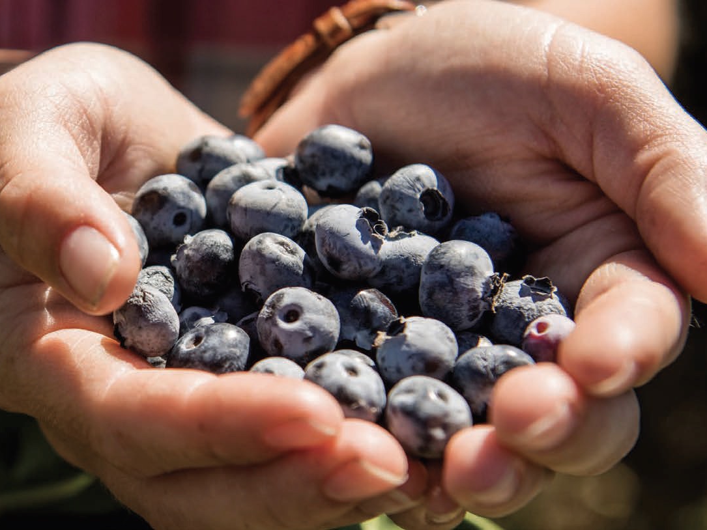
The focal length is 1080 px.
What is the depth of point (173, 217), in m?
0.24
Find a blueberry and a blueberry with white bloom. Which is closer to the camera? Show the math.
Blueberry: pixel (425, 415), depth: about 18.6 cm
Blueberry with white bloom: pixel (418, 199), depth: about 23.9 cm
Compare the depths: 18.6 < 23.9
Closer to the camera: blueberry
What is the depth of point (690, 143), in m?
0.21
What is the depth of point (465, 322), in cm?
21.6
